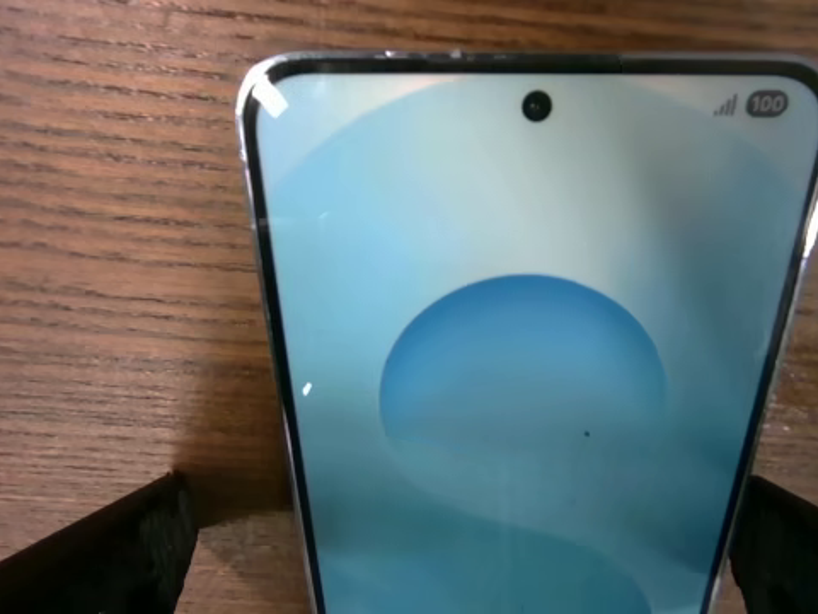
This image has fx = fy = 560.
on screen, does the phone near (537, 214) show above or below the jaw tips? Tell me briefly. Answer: The phone near (537, 214) appears above the jaw tips in the photo.
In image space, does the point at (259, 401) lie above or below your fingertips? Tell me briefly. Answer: The point at (259, 401) appears above the fingertips in the camera image.
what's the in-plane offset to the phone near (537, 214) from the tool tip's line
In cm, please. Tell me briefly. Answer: 1.0 centimetres to the right and 5.1 centimetres up, roughly.
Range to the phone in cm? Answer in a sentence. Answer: It's roughly 7.3 centimetres from the lens.
